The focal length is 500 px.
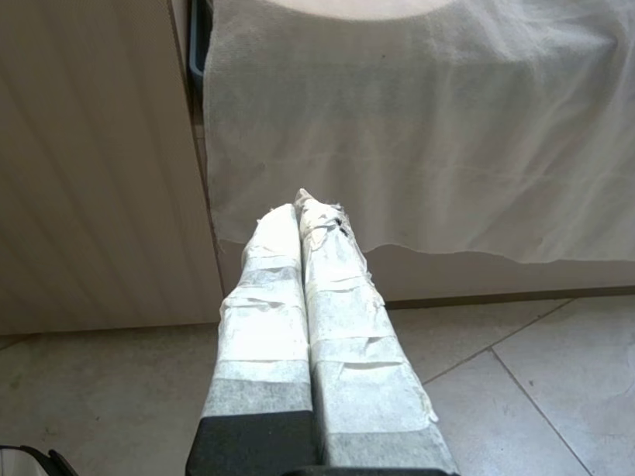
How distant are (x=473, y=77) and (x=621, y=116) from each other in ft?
0.510

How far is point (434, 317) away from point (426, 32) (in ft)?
1.642

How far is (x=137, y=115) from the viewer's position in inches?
14.44

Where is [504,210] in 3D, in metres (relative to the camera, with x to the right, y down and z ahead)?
(0.193, -0.029, 0.552)

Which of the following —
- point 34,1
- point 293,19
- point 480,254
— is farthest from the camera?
point 480,254

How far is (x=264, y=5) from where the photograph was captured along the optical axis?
360 millimetres

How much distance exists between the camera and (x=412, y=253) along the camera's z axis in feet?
2.060

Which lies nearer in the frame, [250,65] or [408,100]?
[250,65]

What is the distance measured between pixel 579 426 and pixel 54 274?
0.717m

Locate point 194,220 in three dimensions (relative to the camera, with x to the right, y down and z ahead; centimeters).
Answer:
(-12.4, -1.7, 49.2)

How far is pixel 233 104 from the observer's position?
0.393 metres

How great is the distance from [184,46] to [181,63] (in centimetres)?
1.5

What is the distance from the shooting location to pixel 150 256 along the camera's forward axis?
21.26 inches

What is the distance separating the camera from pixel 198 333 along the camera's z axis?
747 millimetres

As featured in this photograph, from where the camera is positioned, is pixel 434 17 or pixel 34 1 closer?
pixel 34 1

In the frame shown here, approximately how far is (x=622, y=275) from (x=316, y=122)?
1.891ft

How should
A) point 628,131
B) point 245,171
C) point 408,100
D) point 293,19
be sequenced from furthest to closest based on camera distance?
point 628,131
point 245,171
point 408,100
point 293,19

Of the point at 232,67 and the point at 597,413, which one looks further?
the point at 597,413

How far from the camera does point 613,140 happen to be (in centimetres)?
48.5

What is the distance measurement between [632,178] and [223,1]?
1.423 feet

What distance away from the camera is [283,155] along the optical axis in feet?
1.441

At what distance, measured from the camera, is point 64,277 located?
0.555 m

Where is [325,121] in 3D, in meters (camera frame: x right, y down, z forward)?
(0.005, -0.096, 0.418)
